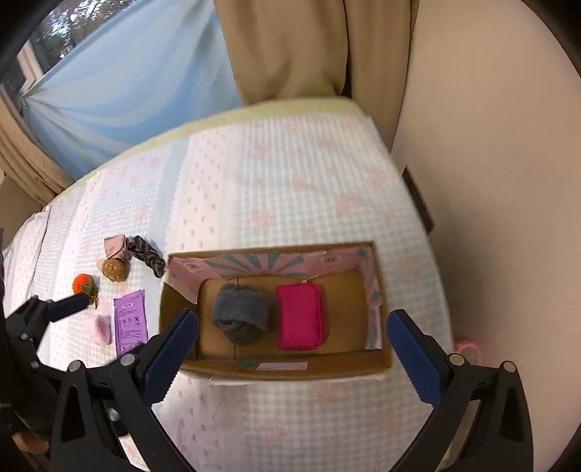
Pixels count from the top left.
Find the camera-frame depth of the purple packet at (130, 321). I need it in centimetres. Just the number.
38.2
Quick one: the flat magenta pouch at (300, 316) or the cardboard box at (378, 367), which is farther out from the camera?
flat magenta pouch
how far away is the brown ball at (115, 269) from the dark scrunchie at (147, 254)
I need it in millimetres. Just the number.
108
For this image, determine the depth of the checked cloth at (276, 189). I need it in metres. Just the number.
0.464
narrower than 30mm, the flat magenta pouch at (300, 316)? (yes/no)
no
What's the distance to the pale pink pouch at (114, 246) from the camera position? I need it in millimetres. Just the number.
424
